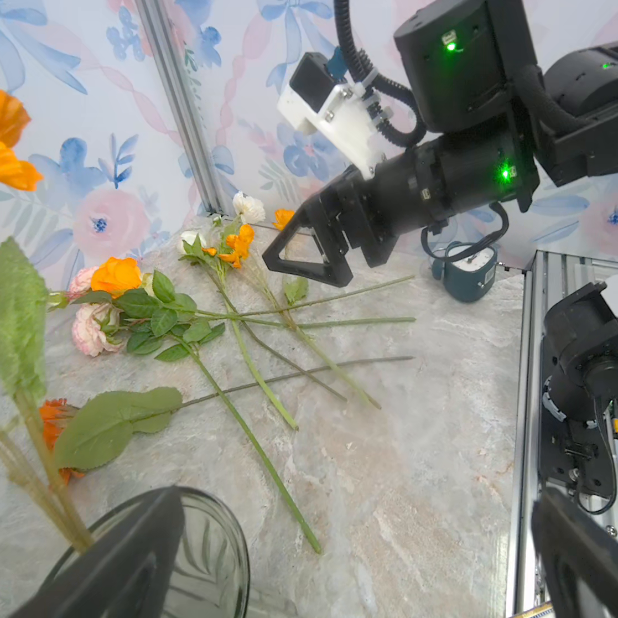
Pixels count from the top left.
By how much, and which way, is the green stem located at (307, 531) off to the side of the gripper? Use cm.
4.9 cm to the left, approximately.

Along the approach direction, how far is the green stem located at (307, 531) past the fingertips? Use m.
Roughly 0.167 m.

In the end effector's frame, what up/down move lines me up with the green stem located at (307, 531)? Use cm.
You'd move 27.7 cm down.

